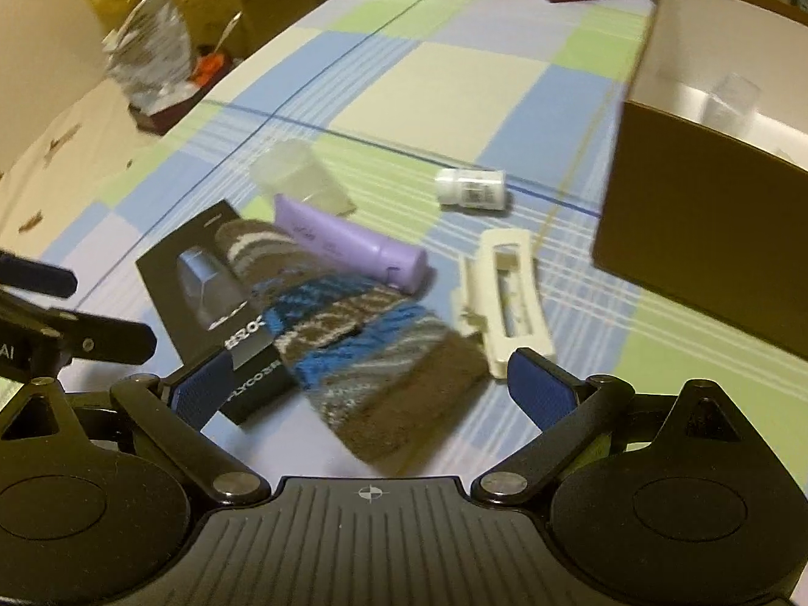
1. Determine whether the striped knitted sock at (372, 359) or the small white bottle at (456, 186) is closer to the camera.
the striped knitted sock
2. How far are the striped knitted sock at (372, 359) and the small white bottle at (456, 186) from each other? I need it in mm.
~144 mm
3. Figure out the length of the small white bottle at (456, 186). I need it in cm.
~4.7 cm
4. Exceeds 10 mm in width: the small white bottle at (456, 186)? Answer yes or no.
yes
